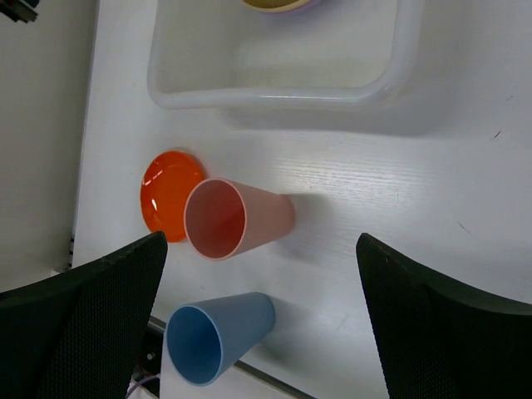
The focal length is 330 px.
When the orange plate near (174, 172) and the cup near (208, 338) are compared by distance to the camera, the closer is the cup.
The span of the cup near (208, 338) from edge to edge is 81 millimeters.
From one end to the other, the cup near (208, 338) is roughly 131 millimeters.
